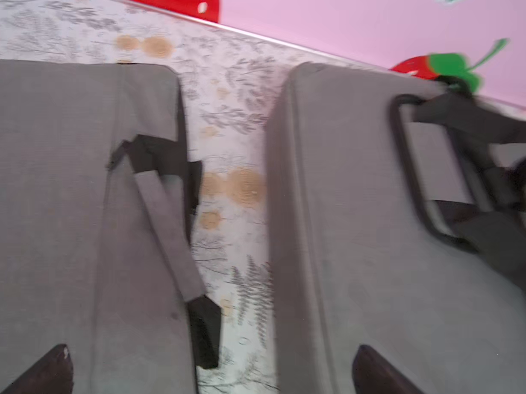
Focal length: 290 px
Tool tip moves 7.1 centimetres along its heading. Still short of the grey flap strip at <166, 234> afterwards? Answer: Yes
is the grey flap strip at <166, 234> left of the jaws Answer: Yes
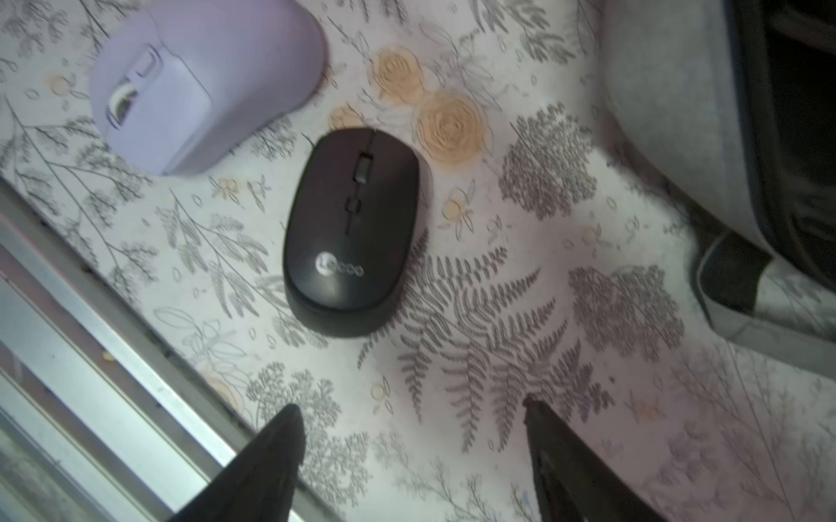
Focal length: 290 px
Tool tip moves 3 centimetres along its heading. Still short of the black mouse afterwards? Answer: Yes
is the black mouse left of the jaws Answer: Yes
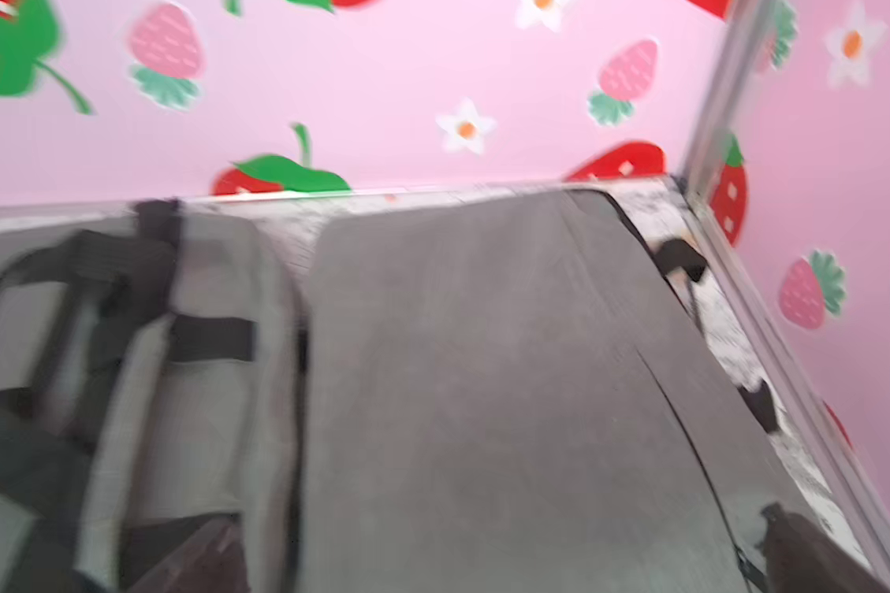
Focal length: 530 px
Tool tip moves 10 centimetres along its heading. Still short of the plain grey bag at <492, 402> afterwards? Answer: Yes
